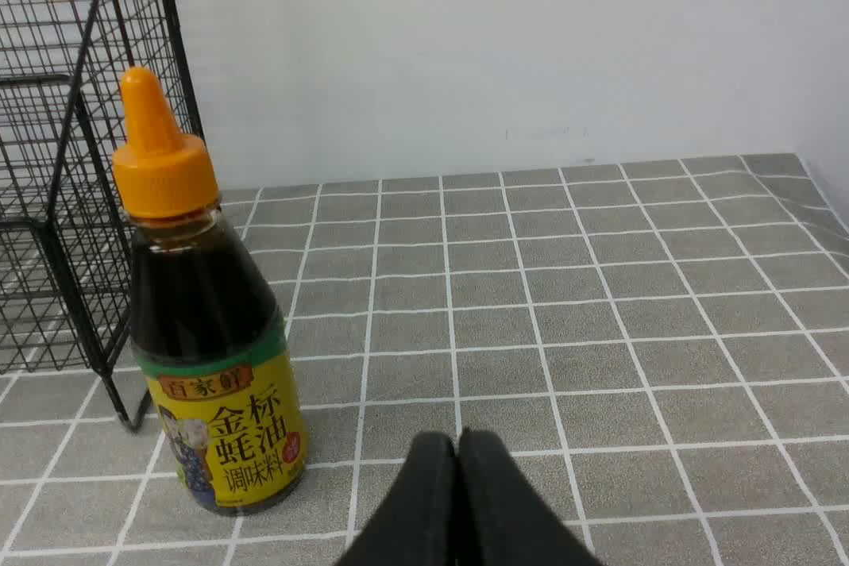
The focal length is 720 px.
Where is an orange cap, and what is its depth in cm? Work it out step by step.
Position in the image: (164, 175)
Edge pixels: (134, 66), (175, 216)
Span in the image = sqrt((175 - 134)**2 + (216 - 66)**2) = 156 px
True span ~ 4.9 cm
Depth = focal length * true span / span in the image = 720 * 4.9 / 156 = 22.6 cm
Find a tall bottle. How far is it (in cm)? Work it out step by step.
Position in the image: (206, 316)
Edge pixels: (131, 312), (255, 266)
Span in the image = sqrt((255 - 131)**2 + (312 - 266)**2) = 132 px
True span ~ 4.7 cm
Depth = focal length * true span / span in the image = 720 * 4.7 / 132 = 25.6 cm
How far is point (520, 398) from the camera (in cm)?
36.7
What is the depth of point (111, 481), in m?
0.338
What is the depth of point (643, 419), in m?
0.349
